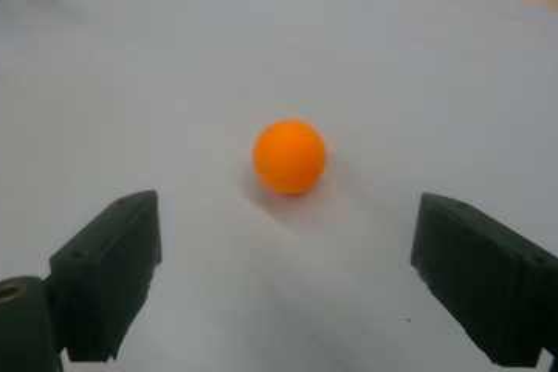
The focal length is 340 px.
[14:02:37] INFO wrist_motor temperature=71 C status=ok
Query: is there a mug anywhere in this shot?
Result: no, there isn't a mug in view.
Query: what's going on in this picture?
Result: a plain orange ball sits on a white surface, with two black gripper fingers reaching in from the lower left and right.
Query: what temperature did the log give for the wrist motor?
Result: 71 c
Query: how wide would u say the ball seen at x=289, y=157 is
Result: My estimate is 0.039 m.
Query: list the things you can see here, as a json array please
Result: ["orange ball", "white surface", "black gripper fingers"]
